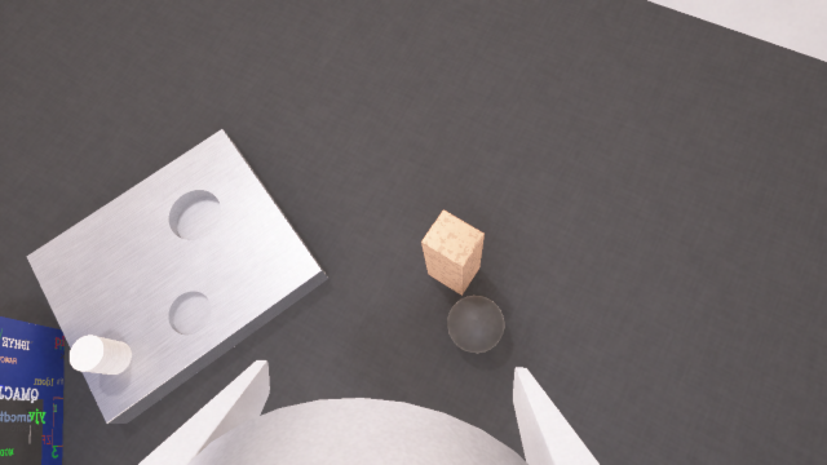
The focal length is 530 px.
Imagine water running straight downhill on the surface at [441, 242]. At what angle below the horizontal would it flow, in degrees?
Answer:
1°
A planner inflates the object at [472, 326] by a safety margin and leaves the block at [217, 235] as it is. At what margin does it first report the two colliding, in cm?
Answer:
10.6 cm
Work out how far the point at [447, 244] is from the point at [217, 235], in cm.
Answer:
20.1 cm
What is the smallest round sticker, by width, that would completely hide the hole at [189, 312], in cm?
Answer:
3.5 cm
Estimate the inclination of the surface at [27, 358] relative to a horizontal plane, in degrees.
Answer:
90°
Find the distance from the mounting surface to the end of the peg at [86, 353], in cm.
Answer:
3.4 cm
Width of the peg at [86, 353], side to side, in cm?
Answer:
2.5 cm
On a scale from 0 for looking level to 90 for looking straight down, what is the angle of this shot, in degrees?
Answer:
70°
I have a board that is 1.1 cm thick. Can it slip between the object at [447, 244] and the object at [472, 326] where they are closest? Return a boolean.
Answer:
false
